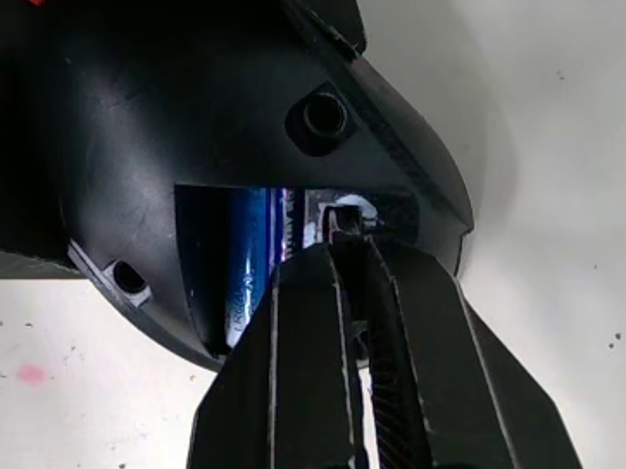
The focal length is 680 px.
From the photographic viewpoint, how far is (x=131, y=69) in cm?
9.6

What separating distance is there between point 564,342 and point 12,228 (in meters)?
0.101

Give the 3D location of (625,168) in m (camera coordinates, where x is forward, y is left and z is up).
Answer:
(0.120, -0.054, 0.012)

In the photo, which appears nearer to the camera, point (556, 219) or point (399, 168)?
point (399, 168)

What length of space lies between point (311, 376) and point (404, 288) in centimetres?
1.9

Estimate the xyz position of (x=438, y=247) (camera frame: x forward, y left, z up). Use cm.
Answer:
(10.7, -2.0, -0.2)

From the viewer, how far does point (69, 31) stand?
3.82 inches

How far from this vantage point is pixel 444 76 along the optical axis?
120 mm

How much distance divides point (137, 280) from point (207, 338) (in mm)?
15

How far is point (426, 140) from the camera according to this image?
0.105 metres

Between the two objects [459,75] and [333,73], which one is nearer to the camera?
[333,73]

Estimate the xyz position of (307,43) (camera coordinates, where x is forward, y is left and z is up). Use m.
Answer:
(0.092, 0.001, 0.026)

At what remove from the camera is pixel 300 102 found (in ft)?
0.309

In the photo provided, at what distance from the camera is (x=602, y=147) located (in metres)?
0.120

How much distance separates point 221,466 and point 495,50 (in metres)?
0.087

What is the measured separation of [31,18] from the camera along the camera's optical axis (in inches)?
3.89

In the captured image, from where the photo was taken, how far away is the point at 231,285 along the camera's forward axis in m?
0.115

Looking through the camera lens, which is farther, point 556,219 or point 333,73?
point 556,219

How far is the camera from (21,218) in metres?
0.105
